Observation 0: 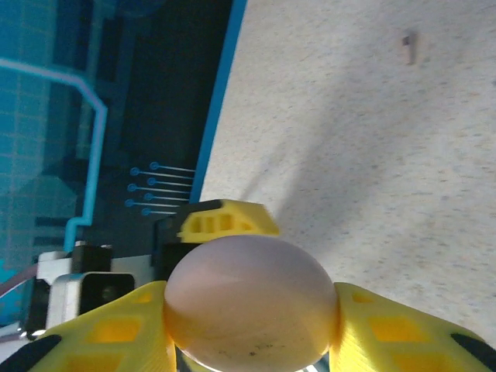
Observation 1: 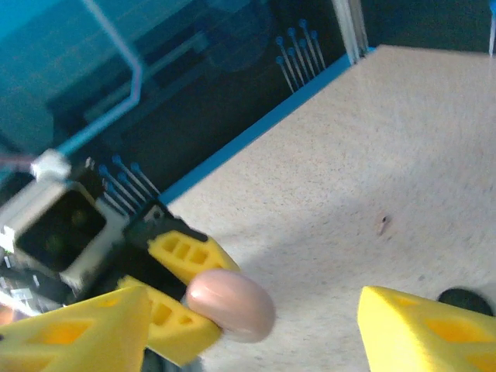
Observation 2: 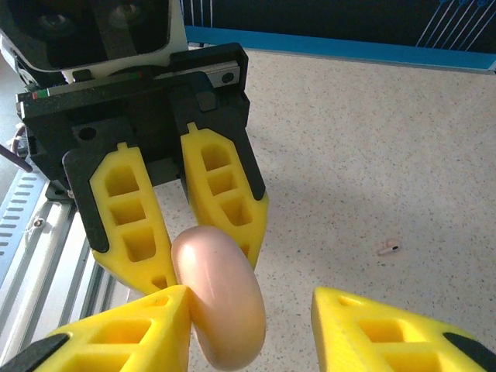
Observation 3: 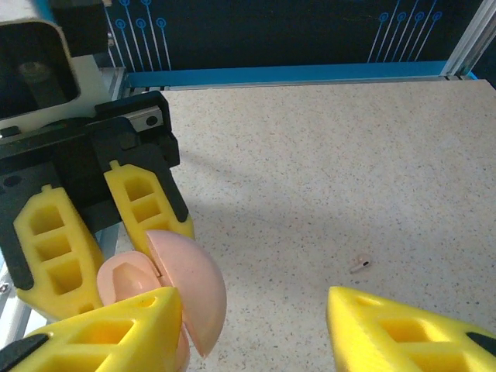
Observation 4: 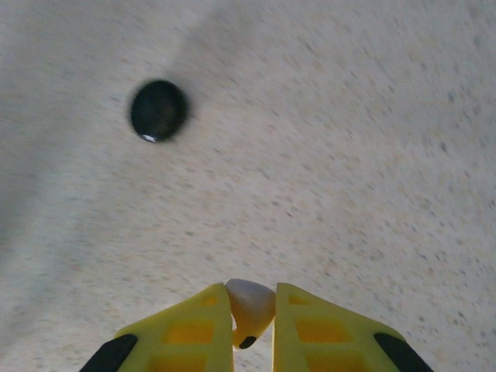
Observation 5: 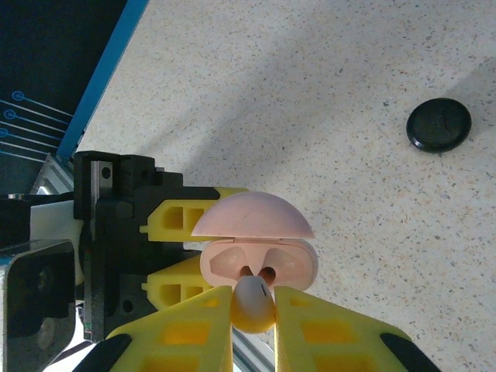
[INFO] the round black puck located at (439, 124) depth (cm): 25.9
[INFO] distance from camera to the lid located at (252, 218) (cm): 10.7
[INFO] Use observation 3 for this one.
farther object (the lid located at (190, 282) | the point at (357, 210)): point at (357, 210)
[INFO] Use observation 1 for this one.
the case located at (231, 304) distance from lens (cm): 14.6
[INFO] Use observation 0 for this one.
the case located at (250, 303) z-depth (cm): 7.3
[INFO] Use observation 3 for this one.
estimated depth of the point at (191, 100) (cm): 56.2
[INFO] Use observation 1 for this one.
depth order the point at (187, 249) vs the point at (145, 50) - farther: point at (145, 50)
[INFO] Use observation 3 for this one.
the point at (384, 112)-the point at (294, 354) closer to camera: point at (294, 354)
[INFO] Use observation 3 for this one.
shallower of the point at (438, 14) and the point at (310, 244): point at (310, 244)
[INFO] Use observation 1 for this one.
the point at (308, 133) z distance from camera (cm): 63.7
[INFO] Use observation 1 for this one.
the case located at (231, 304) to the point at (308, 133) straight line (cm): 53.6
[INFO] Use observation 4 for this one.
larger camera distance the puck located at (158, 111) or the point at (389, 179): puck located at (158, 111)
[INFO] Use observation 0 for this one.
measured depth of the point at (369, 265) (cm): 29.8
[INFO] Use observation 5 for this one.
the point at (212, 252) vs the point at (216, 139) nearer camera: point at (212, 252)
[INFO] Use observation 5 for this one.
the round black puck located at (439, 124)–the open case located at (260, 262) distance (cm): 23.2
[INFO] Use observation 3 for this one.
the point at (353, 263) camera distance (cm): 38.3
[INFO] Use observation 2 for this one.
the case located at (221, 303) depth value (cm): 8.4
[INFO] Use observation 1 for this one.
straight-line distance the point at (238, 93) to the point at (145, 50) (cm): 22.7
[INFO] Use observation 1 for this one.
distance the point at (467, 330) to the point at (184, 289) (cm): 19.3
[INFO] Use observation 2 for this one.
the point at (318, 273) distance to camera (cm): 35.7
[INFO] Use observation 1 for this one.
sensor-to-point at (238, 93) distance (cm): 73.3
